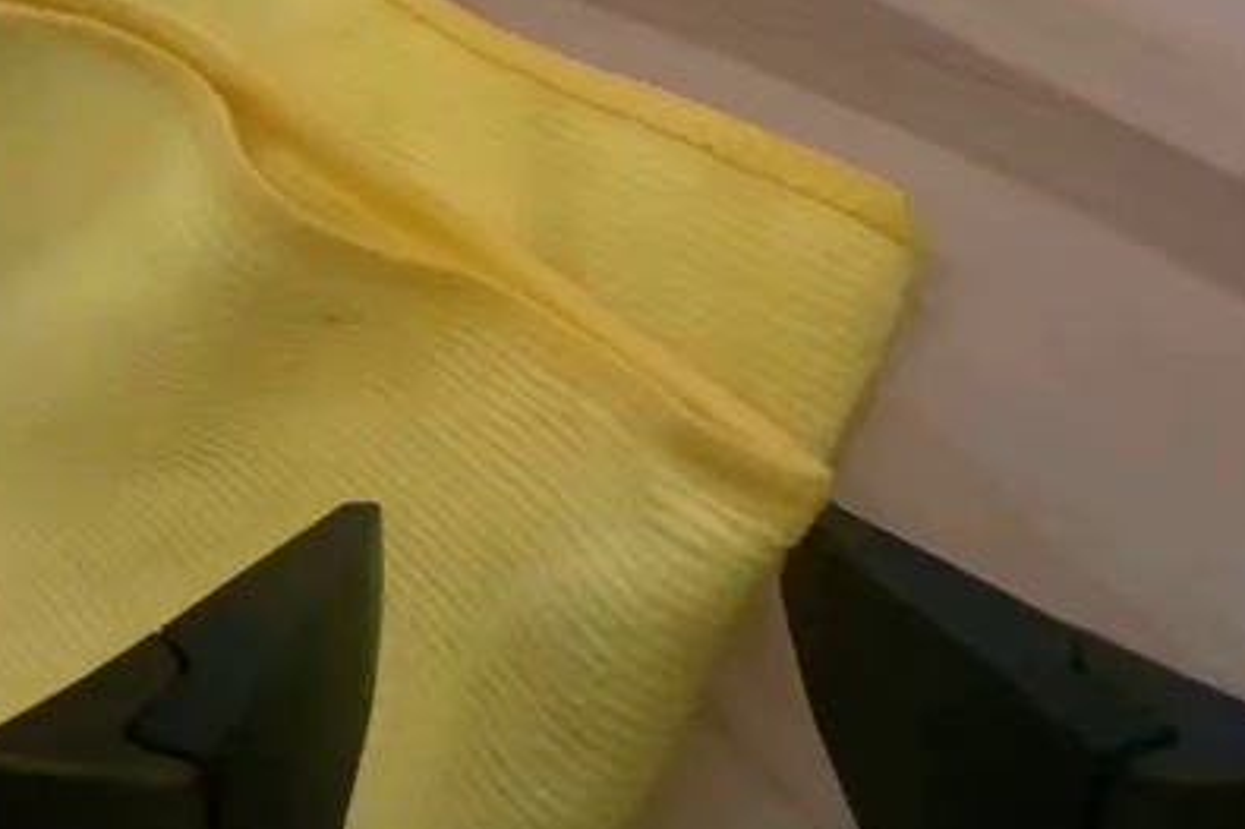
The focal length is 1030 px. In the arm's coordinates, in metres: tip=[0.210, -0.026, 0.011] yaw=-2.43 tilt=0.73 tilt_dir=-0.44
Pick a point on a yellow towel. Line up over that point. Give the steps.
Yellow towel: pixel (178, 247)
Going straight down, the gripper lands at: (640, 553)
Gap right in the picture ≈ -0.068 m
Gap up in the picture ≈ 0.048 m
Picture right, in the arm's axes = (cos(yaw), sin(yaw)) = (cos(-2.43), sin(-2.43)) = (-0.757, -0.653)
Picture up, in the arm's axes = (-sin(yaw), cos(yaw)) = (0.653, -0.757)
Move = gap right × picture right + gap up × picture up = -0.068 × (-0.757, -0.653) + 0.048 × (0.653, -0.757) = (0.083, 0.008) m
Goal = tip + move = (0.210, -0.026) + (0.083, 0.008) = (0.293, -0.018) m
Length of the move = √(0.083² + 0.008²) = 0.083 m
Already lined up (within 0.02 m)? 0.083 ≥ 0.02, so no
